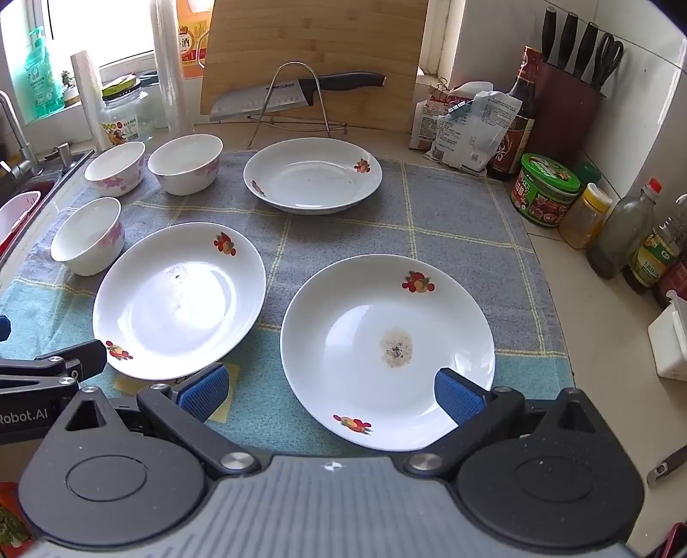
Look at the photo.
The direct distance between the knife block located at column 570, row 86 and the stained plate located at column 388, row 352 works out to 0.512 m.
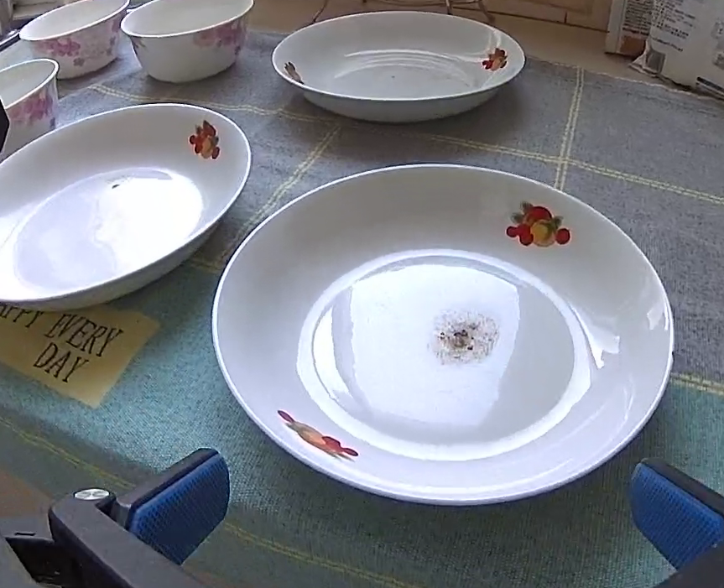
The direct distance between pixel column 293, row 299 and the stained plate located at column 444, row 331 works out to 0.068 m.
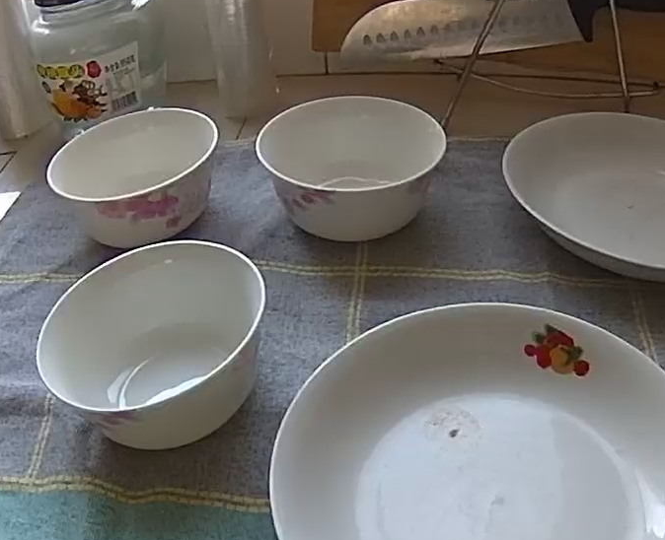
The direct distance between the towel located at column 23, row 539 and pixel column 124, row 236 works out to 0.202 m.
